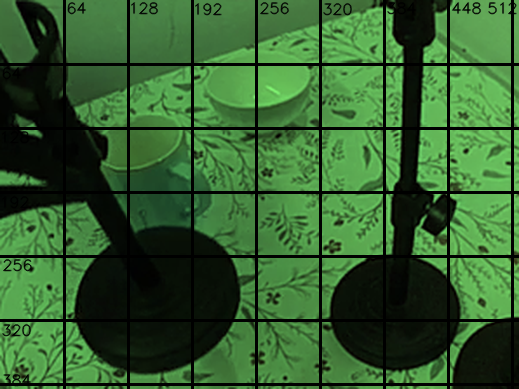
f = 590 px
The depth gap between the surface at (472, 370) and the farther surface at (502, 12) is 27 centimeters.
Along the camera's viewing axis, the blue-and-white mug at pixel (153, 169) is 50 centimeters out.
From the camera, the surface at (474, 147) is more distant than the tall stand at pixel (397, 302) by 16 centimeters.
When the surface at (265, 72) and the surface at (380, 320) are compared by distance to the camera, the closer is the surface at (380, 320).
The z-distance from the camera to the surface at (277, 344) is 49 centimeters.
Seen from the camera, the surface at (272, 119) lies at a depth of 65 centimeters.
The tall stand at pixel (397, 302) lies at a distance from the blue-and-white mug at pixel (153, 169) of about 23 centimeters.
